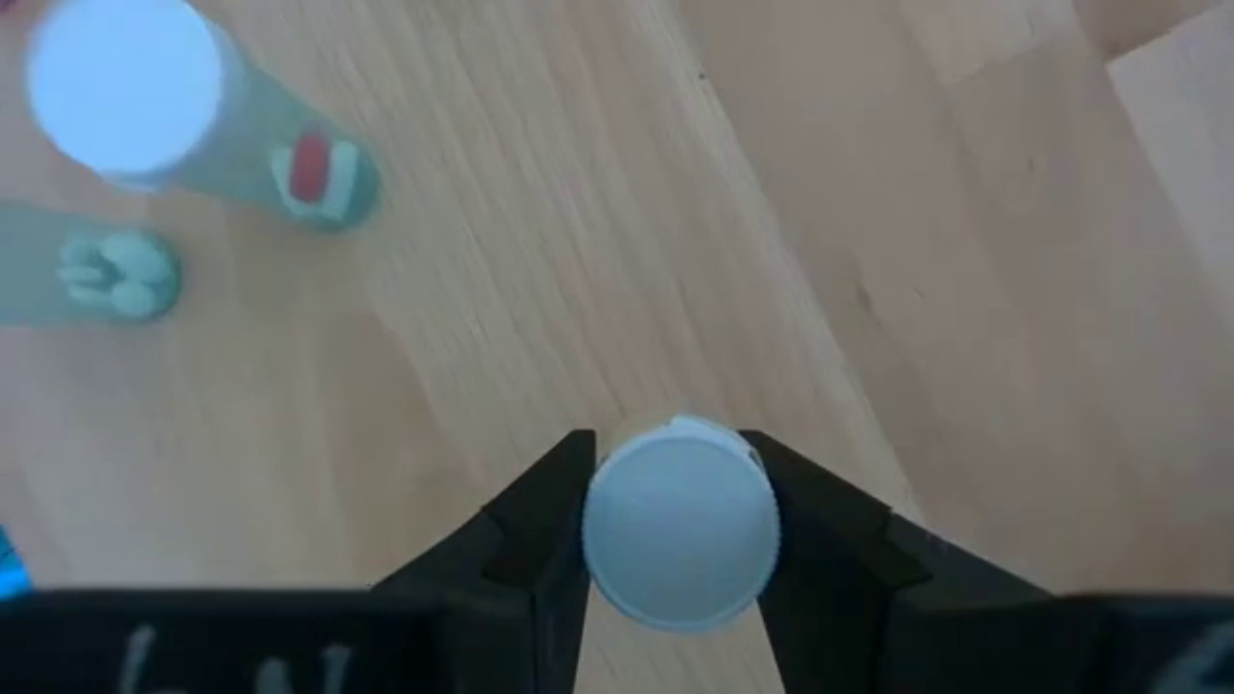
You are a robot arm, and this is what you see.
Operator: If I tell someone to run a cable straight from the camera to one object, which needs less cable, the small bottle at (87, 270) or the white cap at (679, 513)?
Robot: the white cap
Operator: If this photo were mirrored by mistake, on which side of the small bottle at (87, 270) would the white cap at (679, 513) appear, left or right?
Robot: left
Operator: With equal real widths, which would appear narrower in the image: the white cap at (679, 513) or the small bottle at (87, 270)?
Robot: the small bottle
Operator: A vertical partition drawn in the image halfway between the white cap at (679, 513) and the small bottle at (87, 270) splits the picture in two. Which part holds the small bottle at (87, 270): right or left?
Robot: left
